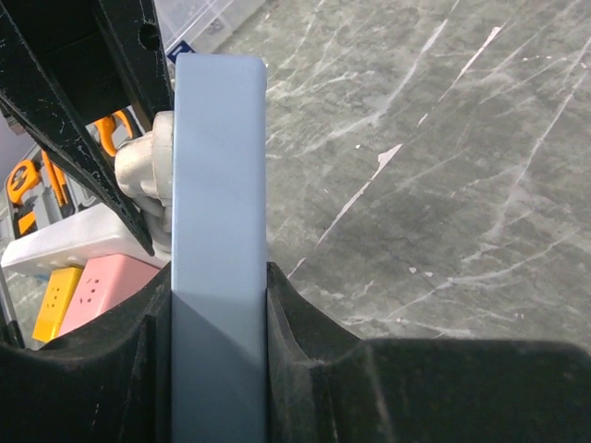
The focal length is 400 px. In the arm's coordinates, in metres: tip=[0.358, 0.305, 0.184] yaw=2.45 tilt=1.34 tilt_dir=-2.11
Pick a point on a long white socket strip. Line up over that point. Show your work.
Long white socket strip: at (220, 359)
Where the gripper would land: (365, 331)
Error right in the image ≈ 0.017 m, after correcting for the viewing angle (in raw pixels, the point is left of the landing spot)
Error up in the image ≈ -0.034 m
Image right, in the arm's axes = (cos(yaw), sin(yaw)) = (cos(2.45), sin(2.45)) = (-0.770, 0.638)
Image up, in the arm's axes = (-sin(yaw), cos(yaw)) = (-0.638, -0.770)
Move = error right · image right + error up · image up = 0.017 · (-0.770, 0.638) + (-0.034) · (-0.638, -0.770) = (0.009, 0.037) m
Target = tip + move = (0.358, 0.305) + (0.009, 0.037) = (0.367, 0.342) m
Distance to move = √(0.009² + 0.037²) = 0.038 m
Lined up to begin with (within 0.02 m)? 0.038 ≥ 0.02, so no
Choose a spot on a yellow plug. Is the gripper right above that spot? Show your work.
Yellow plug: at (65, 277)
Where the gripper would land: (365, 331)
Error right in the image ≈ -0.206 m
Error up in the image ≈ 0.046 m
Image right, in the arm's axes = (cos(yaw), sin(yaw)) = (cos(2.45), sin(2.45)) = (-0.770, 0.638)
Image up, in the arm's axes = (-sin(yaw), cos(yaw)) = (-0.638, -0.770)
Move = error right · image right + error up · image up = -0.206 · (-0.770, 0.638) + 0.046 · (-0.638, -0.770) = (0.129, -0.167) m
Target = tip + move = (0.358, 0.305) + (0.129, -0.167) = (0.487, 0.138) m
Distance to move = √(0.129² + (-0.167)²) = 0.211 m
Lined up (within 0.02 m)? 0.211 ≥ 0.02, so no
